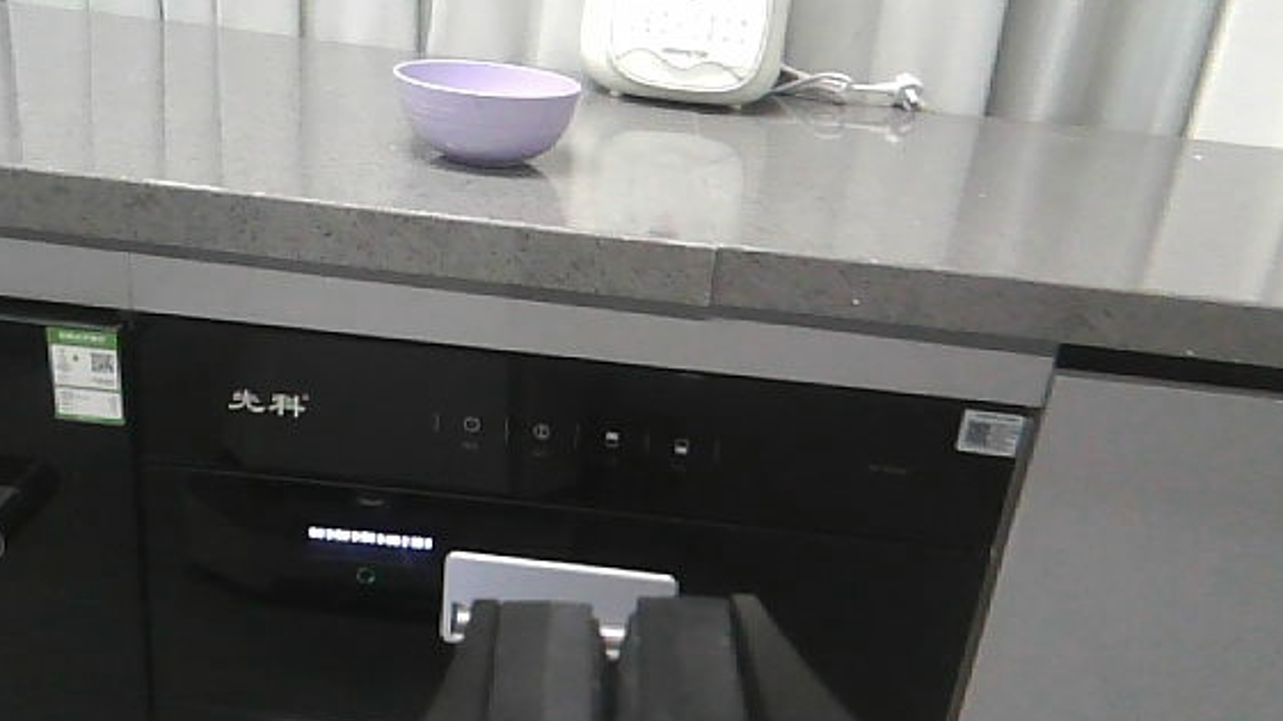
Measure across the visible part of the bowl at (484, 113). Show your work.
Actual span ≈ 11.4 cm
Edge pixels: (403, 107), (567, 120)
Span in pixels = sqrt((567 - 403)^2 + (120 - 107)^2) = 165 px
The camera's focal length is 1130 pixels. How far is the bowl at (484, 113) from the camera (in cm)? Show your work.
Depth = focal length * actual span / span in pixels = 1130 * 11.4 / 165 = 78.1 cm
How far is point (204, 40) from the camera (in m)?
1.193
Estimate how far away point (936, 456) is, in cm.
77.1
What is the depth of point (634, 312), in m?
0.729
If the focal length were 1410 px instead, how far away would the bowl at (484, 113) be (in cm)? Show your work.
Depth = focal length * actual span / span in pixels = 1410 * 11.4 / 165 = 97.4 cm
